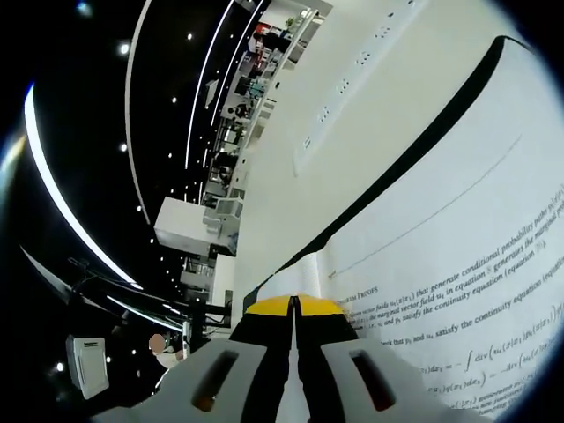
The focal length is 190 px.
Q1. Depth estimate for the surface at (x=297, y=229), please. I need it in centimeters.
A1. 19.5 cm

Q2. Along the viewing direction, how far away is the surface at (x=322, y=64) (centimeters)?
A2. 25.6 cm

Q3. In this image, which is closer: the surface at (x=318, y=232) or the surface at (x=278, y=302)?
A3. the surface at (x=278, y=302)

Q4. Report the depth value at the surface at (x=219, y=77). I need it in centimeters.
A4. 458.5 cm

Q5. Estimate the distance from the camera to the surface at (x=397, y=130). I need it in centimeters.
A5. 9.0 cm

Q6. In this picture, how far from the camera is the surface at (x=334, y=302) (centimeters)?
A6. 9.6 cm

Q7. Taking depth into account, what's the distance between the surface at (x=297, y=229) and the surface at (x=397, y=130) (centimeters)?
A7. 13.6 cm

